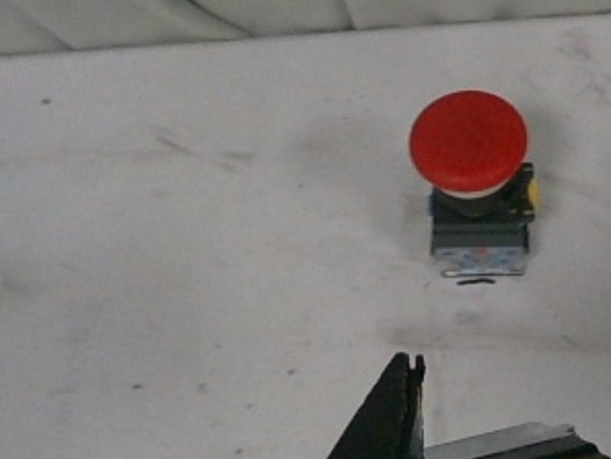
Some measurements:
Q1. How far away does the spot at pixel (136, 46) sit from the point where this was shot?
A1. 16.2 inches from the camera.

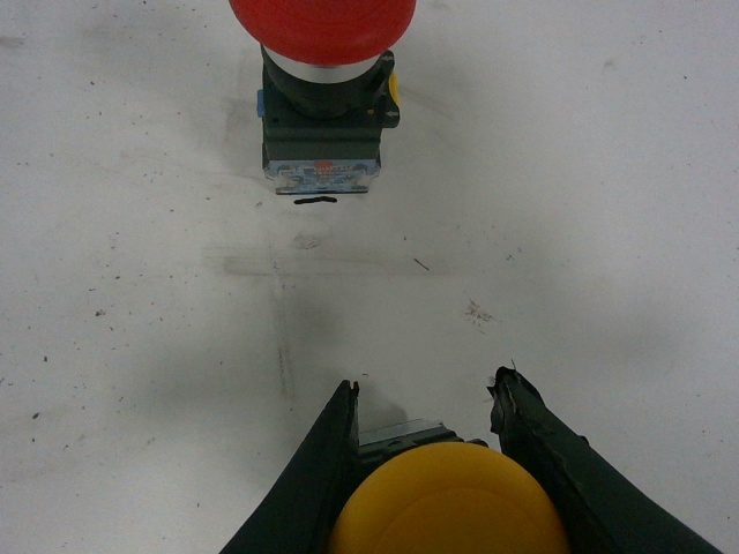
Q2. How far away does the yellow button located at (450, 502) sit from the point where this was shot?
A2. 2.7 inches from the camera.

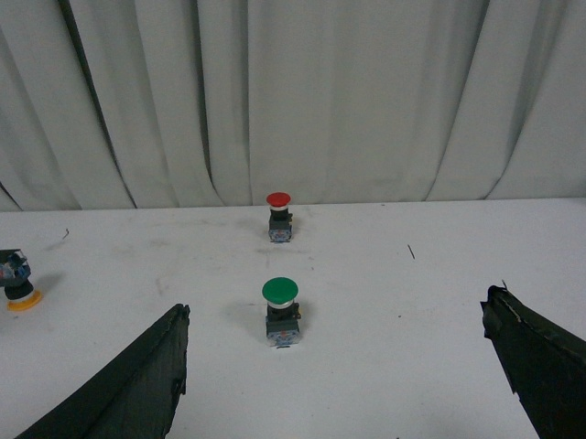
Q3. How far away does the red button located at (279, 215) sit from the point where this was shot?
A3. 22.5 inches from the camera.

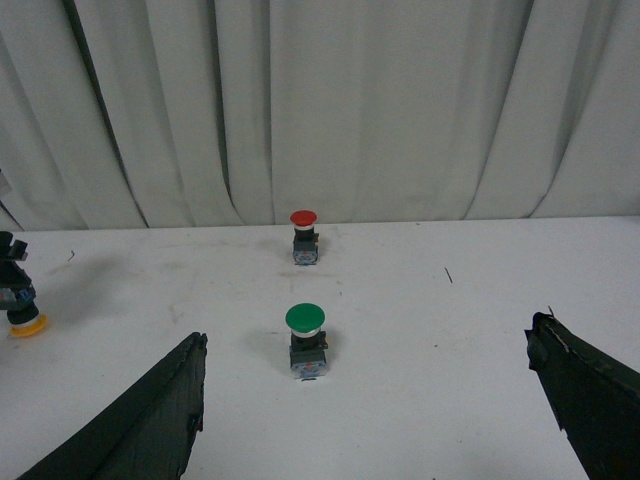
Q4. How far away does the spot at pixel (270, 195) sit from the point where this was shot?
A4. 26.2 inches from the camera.

